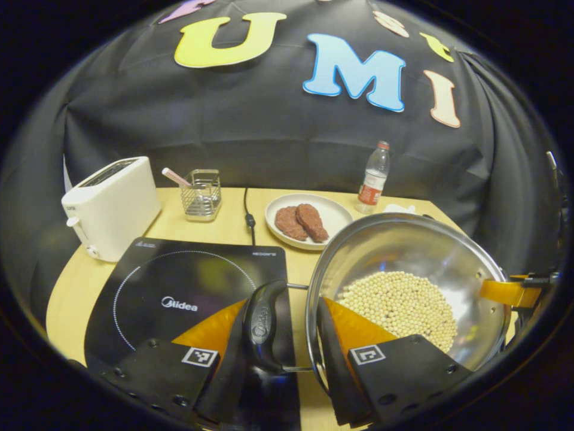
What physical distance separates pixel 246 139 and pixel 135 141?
1.284ft

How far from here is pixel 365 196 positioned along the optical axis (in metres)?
0.513

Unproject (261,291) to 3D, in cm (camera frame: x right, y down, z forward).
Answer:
(-1.8, 6.3, 13.0)

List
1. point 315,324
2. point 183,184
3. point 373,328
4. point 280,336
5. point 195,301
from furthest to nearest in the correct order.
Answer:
point 183,184
point 195,301
point 280,336
point 315,324
point 373,328

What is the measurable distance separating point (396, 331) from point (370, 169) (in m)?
0.458

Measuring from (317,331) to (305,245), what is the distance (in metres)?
0.267

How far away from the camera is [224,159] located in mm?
565

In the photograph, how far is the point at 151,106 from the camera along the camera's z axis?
1.266 ft

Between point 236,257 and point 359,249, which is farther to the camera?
point 236,257

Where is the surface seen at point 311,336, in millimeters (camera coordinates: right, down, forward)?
(16, 86, 97)

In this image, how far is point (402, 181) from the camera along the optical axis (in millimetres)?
643

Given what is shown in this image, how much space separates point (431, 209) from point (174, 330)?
34.99 inches

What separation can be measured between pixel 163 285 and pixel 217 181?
0.345 m

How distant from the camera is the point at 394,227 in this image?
0.712 feet

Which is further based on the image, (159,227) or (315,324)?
(159,227)

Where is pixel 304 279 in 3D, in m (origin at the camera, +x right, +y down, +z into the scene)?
(0.032, 0.130, 0.323)

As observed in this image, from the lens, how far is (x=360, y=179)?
25.35 inches

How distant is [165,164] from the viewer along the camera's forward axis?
530 mm

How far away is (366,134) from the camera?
55.4 cm

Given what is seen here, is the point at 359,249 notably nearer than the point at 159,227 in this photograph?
Yes

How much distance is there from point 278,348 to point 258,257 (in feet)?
0.519

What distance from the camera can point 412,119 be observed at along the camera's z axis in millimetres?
511

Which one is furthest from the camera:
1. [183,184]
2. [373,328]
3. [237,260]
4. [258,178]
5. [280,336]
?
[258,178]
